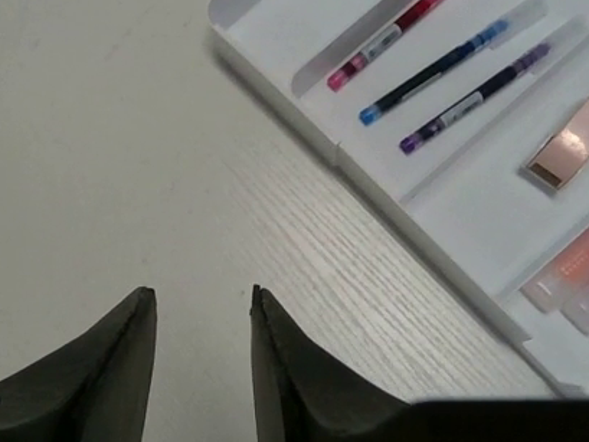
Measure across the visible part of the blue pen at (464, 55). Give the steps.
Physical span ≈ 14.5 cm
Endpoints: (364, 123), (545, 2)
Span in the image = √((545 - 364)² + (123 - 2)²) = 218 px
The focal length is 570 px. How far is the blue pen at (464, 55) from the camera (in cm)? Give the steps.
Distance = focal length × physical span / span in the image = 570 × 14.5 / 218 = 37.9 cm
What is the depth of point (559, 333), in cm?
32.3
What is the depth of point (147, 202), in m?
0.39
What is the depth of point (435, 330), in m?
0.34
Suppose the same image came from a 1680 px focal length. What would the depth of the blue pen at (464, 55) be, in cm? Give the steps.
Distance = focal length × physical span / span in the image = 1680 × 14.5 / 218 = 111.7 cm
